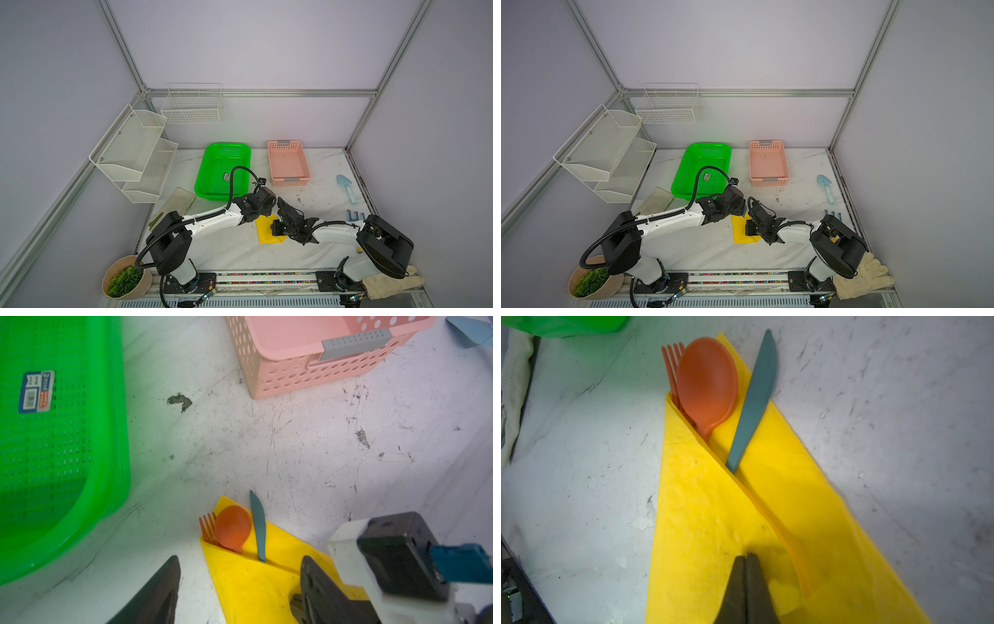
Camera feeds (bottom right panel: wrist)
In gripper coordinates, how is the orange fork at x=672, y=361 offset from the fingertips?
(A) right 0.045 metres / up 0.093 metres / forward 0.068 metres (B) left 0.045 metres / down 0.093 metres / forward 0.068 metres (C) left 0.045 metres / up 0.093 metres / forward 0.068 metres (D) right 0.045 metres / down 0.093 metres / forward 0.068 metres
(C)

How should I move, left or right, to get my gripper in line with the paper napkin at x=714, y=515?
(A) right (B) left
(B)

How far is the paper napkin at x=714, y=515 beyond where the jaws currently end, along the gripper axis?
0.018 metres

